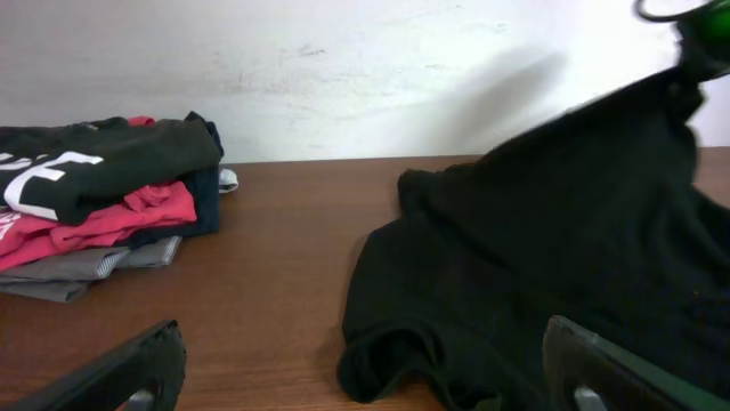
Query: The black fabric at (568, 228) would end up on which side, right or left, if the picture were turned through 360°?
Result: right
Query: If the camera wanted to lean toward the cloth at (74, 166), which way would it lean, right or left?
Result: left
